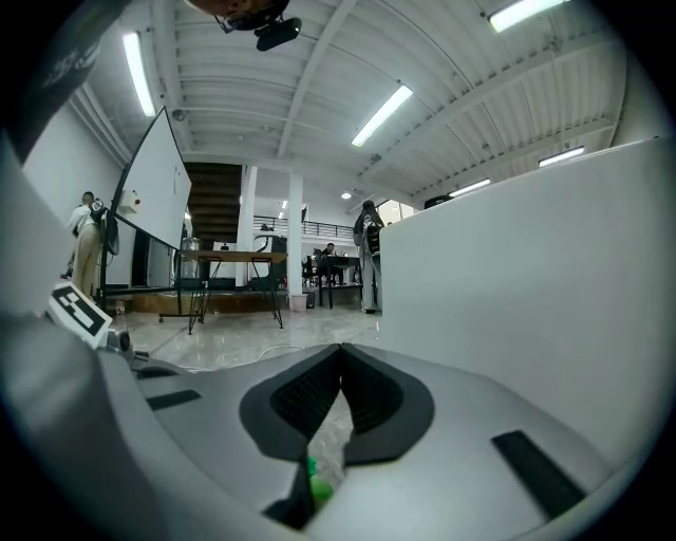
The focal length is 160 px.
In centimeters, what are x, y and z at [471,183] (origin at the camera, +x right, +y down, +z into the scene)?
(319.0, -197.5, 293.0)

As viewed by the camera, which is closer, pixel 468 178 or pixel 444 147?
pixel 444 147

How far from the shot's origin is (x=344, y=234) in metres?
6.566

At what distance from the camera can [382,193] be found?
3.942 metres

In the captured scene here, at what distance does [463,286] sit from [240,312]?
2.721 metres

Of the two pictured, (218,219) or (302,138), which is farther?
(218,219)

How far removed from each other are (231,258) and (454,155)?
4.323 meters

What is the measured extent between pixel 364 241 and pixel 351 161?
2082mm

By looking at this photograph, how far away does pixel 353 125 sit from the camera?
6.977 ft

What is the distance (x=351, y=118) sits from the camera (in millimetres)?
1996

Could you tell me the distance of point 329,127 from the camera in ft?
7.109

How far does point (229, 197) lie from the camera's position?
3.156m

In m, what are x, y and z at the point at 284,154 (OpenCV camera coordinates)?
(-1.058, -2.185, 2.703)

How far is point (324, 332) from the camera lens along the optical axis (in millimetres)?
1394

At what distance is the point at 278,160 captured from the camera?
261.5cm

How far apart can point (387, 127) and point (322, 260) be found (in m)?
2.573

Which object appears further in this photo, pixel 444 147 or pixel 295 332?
pixel 444 147
